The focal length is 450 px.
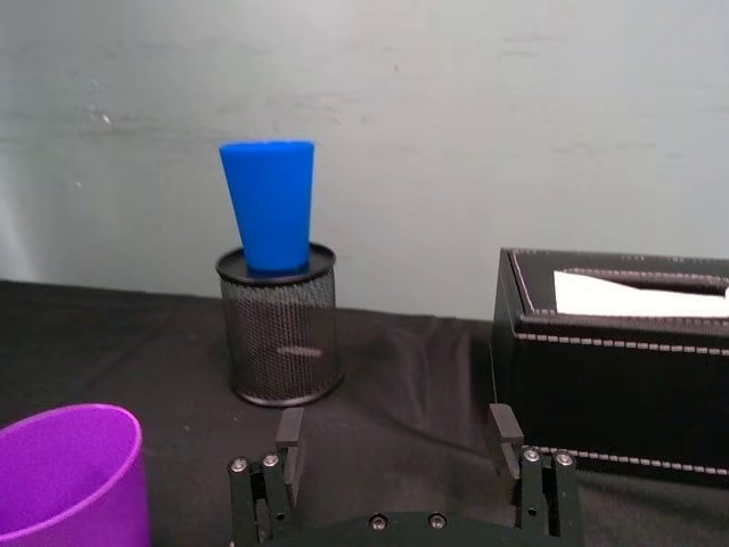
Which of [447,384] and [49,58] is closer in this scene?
[447,384]

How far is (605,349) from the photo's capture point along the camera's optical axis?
0.229 meters

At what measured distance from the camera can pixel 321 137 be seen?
71.6 cm

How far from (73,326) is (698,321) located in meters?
0.504

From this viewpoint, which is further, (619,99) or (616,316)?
(619,99)

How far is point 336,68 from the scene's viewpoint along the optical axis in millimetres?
675

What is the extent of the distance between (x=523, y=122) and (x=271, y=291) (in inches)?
20.74

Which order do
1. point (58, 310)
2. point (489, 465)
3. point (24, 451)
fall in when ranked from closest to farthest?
point (24, 451) → point (489, 465) → point (58, 310)

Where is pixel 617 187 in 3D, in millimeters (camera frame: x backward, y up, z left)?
(-663, 129, -379)

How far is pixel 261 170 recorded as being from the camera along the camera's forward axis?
0.896ft

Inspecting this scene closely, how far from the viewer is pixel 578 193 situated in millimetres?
676

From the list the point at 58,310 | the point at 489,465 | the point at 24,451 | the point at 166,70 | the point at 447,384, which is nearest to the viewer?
the point at 24,451

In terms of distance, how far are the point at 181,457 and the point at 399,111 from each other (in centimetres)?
56.9

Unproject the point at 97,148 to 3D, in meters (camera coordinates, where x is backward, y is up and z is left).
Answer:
(-0.797, 0.225, 0.477)

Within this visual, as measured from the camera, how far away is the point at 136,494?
0.544 feet

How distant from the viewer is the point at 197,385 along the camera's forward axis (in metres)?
0.345

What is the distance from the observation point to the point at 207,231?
0.815 metres

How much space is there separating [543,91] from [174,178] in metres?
0.617

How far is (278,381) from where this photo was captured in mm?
310

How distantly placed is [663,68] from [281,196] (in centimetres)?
60.0

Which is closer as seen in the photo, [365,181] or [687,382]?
[687,382]

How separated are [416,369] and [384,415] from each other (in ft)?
0.208

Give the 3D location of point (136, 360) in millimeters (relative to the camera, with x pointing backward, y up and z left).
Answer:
(-380, -74, 194)
